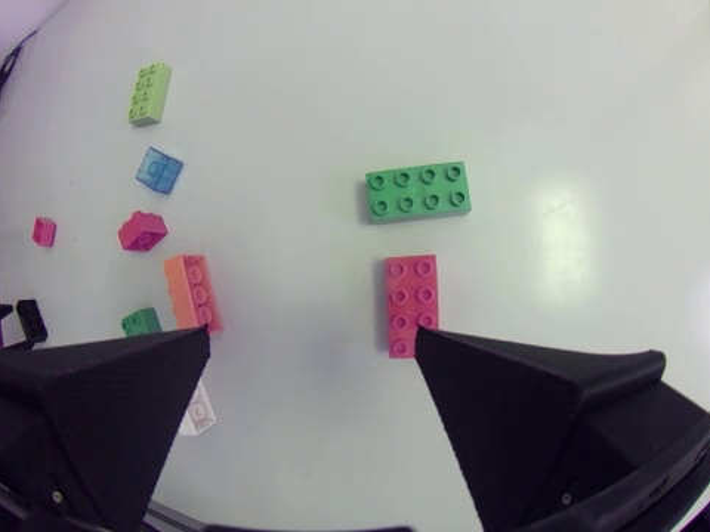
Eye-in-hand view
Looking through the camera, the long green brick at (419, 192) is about 197 mm away.
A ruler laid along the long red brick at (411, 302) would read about 62 mm.
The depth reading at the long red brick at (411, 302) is 194 mm.
